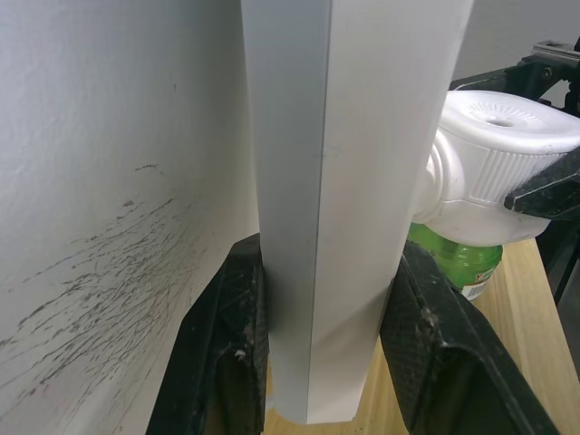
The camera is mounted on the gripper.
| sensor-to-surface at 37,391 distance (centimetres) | 7.1 |
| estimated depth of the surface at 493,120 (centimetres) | 11.1 |
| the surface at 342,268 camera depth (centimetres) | 6.8 |
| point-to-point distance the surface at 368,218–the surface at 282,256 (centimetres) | 1.8 |
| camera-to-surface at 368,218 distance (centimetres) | 6.2 |
